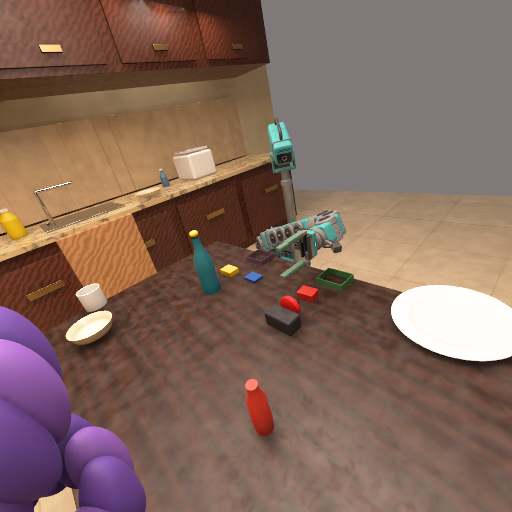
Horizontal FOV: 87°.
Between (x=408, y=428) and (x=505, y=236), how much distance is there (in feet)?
8.765

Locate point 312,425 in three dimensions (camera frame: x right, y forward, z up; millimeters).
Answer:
(113, 537, -340)

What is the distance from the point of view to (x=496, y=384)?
0.535 meters

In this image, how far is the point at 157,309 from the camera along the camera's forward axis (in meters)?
1.027

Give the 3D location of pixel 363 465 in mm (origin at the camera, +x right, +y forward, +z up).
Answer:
(185, 462, -361)

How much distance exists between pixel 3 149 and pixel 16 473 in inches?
118.77

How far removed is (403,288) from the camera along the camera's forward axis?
1.998m

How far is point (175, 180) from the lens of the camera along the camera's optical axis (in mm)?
3089

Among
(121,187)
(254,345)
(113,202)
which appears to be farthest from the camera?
(121,187)

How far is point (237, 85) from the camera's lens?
142.62 inches

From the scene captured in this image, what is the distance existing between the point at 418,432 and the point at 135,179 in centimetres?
314.9

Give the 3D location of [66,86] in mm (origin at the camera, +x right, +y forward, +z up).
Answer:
(-1485, 2098, 1329)

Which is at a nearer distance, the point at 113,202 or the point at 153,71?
the point at 153,71

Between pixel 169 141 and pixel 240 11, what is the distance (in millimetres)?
1440

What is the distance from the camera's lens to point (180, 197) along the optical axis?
8.201ft

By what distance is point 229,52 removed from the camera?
2.606m

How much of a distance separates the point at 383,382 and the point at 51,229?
2354 millimetres

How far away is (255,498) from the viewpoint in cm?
45.2

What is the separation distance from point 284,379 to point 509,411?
424mm

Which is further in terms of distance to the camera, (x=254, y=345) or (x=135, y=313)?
(x=135, y=313)

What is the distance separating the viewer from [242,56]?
271.2 cm

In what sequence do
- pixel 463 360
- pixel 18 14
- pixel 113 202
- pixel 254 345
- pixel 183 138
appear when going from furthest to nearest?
pixel 183 138
pixel 113 202
pixel 18 14
pixel 254 345
pixel 463 360

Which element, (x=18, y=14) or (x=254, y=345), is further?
(x=18, y=14)
